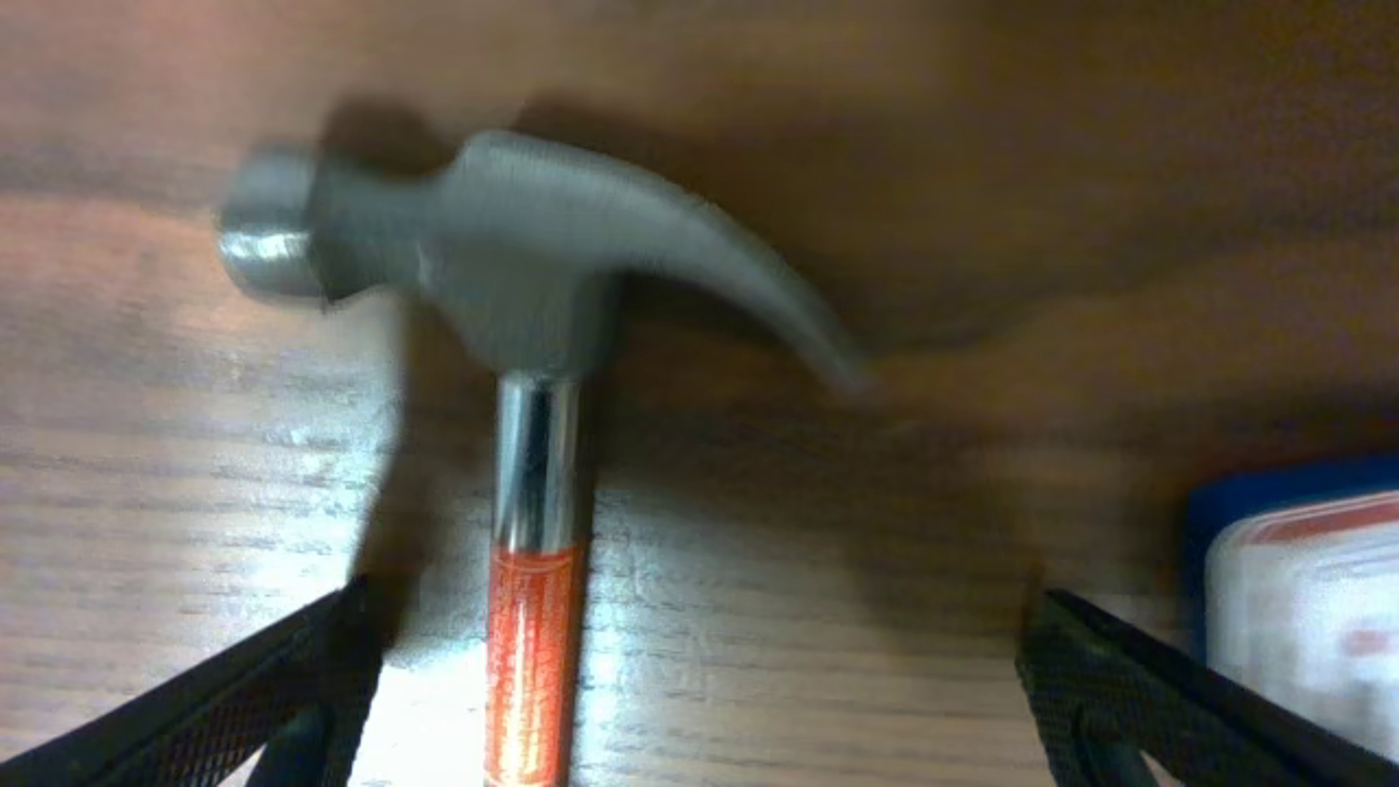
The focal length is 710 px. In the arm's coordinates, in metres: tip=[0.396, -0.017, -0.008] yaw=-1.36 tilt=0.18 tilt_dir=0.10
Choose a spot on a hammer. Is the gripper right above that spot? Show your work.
Hammer: pixel (512, 237)
Spot straight below the gripper: (691, 634)
Error right in the picture ~ -0.019 m
Error up in the picture ~ 0.054 m
Picture right, in the arm's axes = (cos(yaw), sin(yaw)) = (cos(-1.36), sin(-1.36)) = (0.209, -0.978)
Picture up, in the arm's axes = (-sin(yaw), cos(yaw)) = (0.978, 0.209)
Move = error right * picture right + error up * picture up = -0.019 * (0.209, -0.978) + 0.054 * (0.978, 0.209) = (0.049, 0.030) m
Goal = tip + move = (0.396, -0.017) + (0.049, 0.030) = (0.445, 0.013) m
Length of the move = sqrt(0.049**2 + 0.030**2) = 0.057 m
Lined up (within 0.02 m)? 0.057 >= 0.02, so no
